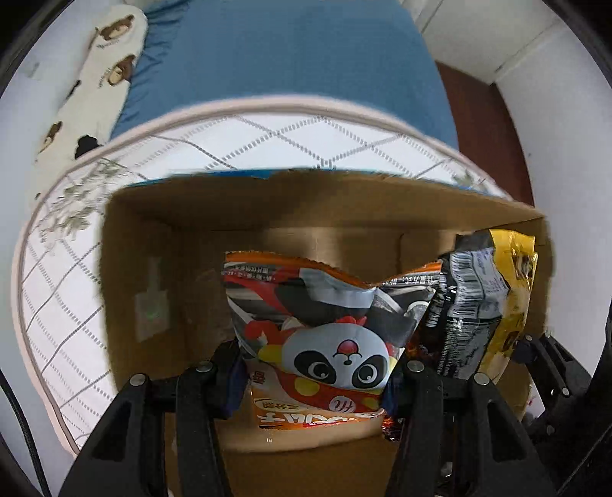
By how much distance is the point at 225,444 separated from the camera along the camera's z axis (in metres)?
0.169

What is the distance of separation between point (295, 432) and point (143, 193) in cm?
22.4

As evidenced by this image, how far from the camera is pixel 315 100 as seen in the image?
20.2 cm

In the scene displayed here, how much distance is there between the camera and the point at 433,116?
0.567 metres

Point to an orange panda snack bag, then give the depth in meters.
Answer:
(325,337), 0.073 meters

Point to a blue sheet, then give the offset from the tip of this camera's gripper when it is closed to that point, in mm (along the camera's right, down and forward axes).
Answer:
[291, 57], offset (-50, -664, 398)

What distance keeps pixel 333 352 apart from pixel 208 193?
0.265 ft

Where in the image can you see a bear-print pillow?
(96,88)

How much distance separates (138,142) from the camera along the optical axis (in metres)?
0.195

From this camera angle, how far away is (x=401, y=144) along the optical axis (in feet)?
0.676

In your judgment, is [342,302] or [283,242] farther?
[283,242]

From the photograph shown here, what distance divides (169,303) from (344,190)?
5.19 inches

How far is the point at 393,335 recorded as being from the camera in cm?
7.1

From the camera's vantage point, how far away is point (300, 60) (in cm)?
53.1

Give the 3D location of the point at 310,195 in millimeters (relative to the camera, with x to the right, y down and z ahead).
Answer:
(1, -30, 105)

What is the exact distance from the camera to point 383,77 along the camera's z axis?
0.552 m

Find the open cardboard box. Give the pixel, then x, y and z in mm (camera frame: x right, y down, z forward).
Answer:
[161,268], at (-92, 5, 128)

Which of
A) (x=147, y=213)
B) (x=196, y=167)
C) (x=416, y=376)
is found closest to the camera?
(x=416, y=376)

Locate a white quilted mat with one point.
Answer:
(61, 268)

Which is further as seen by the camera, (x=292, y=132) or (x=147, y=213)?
(x=292, y=132)

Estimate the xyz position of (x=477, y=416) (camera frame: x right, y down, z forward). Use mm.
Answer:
(53, 48, 46)

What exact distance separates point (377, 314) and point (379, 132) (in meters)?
0.204
